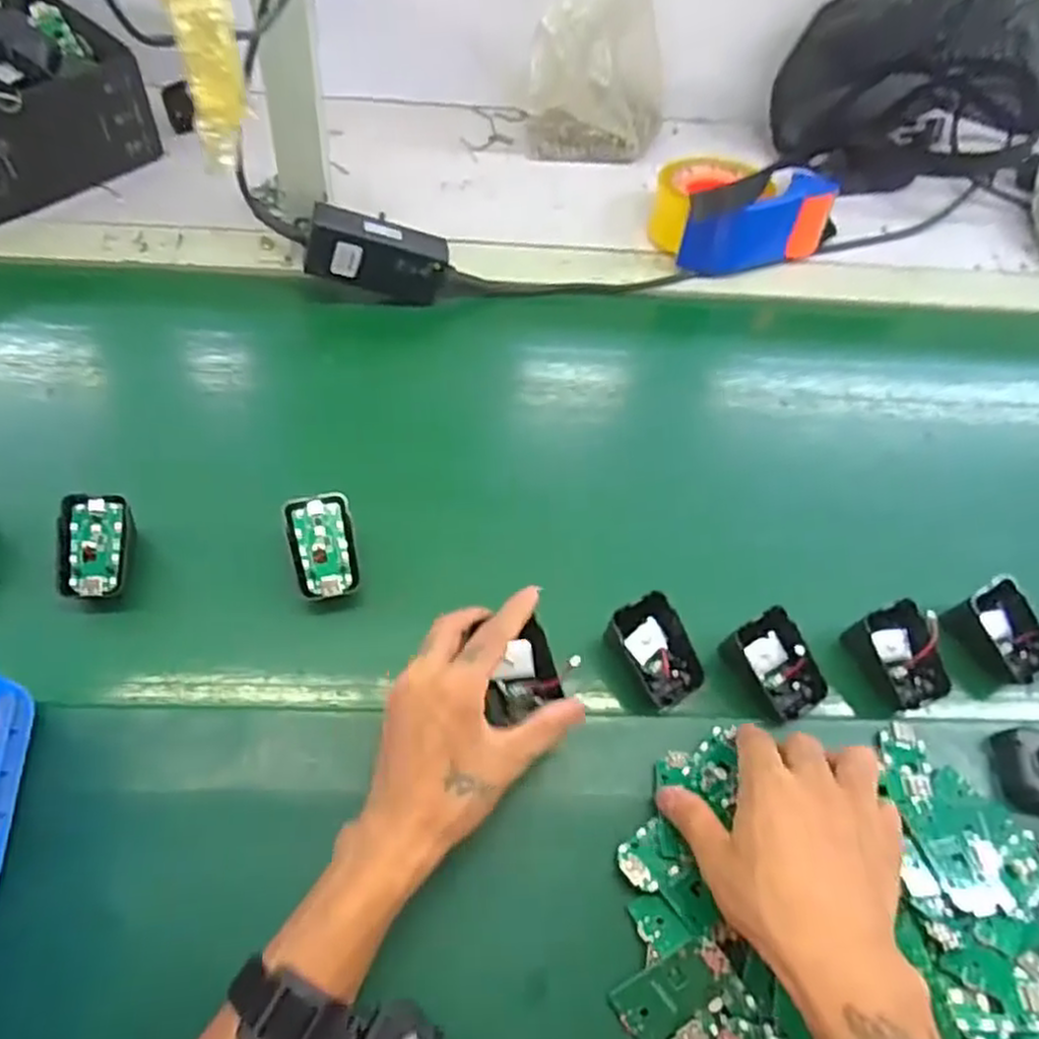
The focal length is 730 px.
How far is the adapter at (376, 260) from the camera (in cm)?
60.8
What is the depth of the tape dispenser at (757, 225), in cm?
67.5
